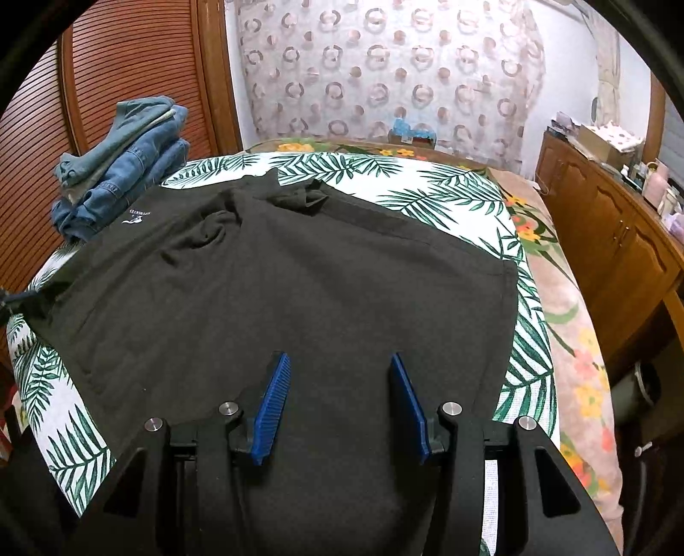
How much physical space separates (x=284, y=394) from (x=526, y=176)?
2213 mm

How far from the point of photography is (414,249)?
19.8 centimetres

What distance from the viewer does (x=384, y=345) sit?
0.141 metres

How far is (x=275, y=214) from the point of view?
0.751ft

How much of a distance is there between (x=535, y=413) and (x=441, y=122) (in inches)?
78.92

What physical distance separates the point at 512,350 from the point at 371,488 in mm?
114

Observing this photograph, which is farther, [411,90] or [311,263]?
[411,90]

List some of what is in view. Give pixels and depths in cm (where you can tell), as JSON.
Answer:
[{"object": "curtain", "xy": [385, 73], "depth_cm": 138.5}, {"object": "pants", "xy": [299, 291], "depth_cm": 16.6}, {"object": "wooden cabinet", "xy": [607, 231]}, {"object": "slatted wooden door", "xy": [124, 69]}]

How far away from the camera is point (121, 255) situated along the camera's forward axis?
0.686 ft

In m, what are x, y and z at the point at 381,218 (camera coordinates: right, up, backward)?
(0.038, 0.066, -0.226)

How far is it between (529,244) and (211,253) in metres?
0.800

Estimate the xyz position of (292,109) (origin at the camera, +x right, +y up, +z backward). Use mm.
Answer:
(-355, 1452, -1740)

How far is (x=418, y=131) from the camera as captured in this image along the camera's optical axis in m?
1.573

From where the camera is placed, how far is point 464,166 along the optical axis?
1.058 metres

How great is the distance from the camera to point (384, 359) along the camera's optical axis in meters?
0.135

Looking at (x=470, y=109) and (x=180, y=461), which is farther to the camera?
(x=470, y=109)

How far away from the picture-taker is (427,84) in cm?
135.9
